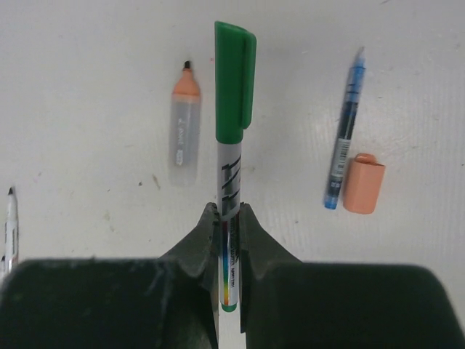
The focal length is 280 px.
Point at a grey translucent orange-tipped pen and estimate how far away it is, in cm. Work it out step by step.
Pixel: (185, 123)
Edges: (181, 185), (188, 61)
Apparent span = sqrt((188 - 181)^2 + (185 - 61)^2) = 124 px
Actual span ≈ 10.2 cm
Depth = focal length * actual span / apparent span = 280 * 10.2 / 124 = 23.0 cm
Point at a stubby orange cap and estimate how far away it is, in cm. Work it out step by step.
Pixel: (362, 183)
Edges: (355, 212), (370, 154)
Apparent span = sqrt((370 - 355)^2 + (212 - 154)^2) = 60 px
Actual span ≈ 4.7 cm
Depth = focal length * actual span / apparent span = 280 * 4.7 / 60 = 21.9 cm
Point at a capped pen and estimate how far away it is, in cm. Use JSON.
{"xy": [230, 174], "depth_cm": 11.5}
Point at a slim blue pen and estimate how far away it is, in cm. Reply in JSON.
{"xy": [345, 131], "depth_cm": 21.3}
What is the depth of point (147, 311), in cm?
3.1
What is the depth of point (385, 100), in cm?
21.1
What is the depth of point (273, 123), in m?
0.229
